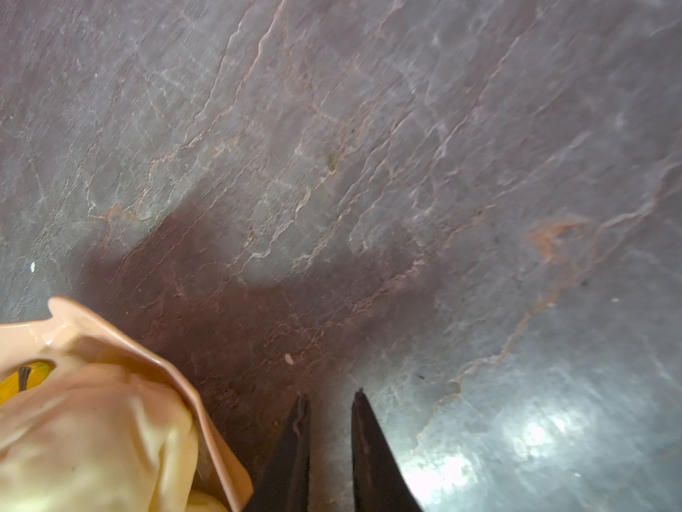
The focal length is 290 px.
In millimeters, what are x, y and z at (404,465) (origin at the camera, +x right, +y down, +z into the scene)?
(28, 87, 132)

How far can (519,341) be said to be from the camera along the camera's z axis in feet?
0.40

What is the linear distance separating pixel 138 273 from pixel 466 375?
7.83 inches

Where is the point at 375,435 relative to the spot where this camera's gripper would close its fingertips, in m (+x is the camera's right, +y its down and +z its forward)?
(0.015, -0.005, -0.019)

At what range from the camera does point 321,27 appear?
0.494ft

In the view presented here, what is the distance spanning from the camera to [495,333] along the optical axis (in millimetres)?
124

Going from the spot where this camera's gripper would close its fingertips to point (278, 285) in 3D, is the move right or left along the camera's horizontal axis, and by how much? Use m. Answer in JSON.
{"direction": "left", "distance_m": 0.028}

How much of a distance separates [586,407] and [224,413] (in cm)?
16.7

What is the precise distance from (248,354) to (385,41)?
16.7cm

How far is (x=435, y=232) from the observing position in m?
0.13

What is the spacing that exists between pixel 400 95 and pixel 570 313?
112 millimetres

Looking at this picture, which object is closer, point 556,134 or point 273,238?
point 556,134

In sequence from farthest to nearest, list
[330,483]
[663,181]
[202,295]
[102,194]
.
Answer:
[102,194], [202,295], [330,483], [663,181]

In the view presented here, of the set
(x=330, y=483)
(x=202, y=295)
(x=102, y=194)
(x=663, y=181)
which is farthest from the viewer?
(x=102, y=194)

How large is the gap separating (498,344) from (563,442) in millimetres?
39

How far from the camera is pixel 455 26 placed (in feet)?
0.43

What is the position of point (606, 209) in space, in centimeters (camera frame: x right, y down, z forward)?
(10.0, -1.6, 11.4)

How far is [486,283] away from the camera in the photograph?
12.5cm

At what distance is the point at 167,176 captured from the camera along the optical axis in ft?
0.59

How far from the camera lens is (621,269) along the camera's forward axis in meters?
0.11

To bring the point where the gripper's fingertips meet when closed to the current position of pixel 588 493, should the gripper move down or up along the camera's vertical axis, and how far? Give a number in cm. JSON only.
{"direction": "down", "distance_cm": 3.4}

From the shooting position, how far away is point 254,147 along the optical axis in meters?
0.16

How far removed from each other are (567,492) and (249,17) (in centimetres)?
26.1

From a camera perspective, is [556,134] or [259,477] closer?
[556,134]

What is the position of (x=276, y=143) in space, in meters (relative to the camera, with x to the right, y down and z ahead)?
(-0.036, -0.058, 0.156)

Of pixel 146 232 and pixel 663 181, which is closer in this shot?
pixel 663 181

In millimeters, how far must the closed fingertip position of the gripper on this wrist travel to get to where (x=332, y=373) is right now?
48
